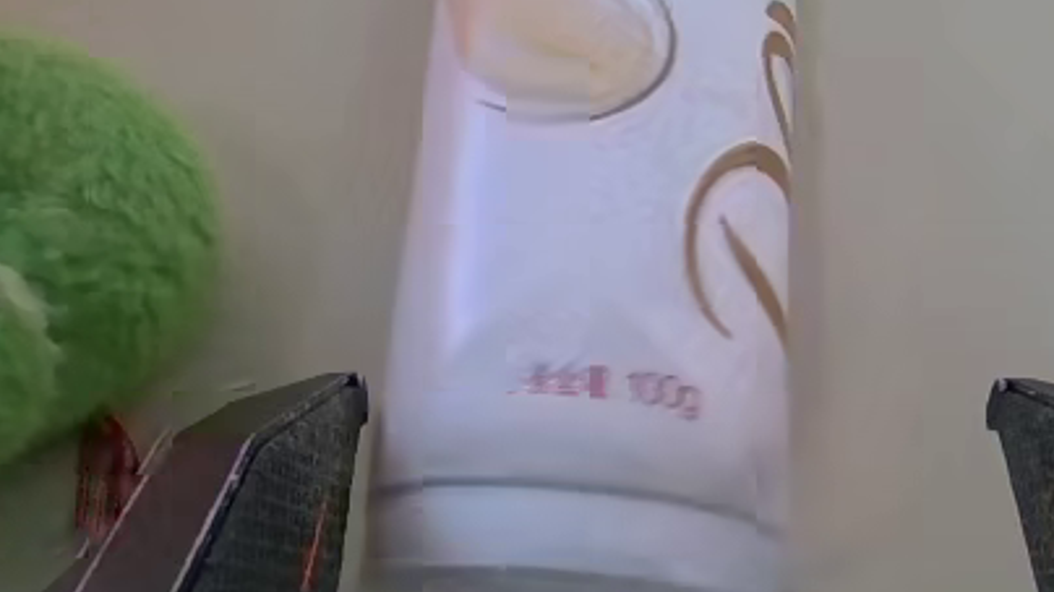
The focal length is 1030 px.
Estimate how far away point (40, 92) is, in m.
0.118
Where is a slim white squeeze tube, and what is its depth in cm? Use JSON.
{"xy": [580, 499], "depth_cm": 9.3}
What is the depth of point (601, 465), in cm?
9.4
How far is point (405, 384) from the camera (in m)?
0.101
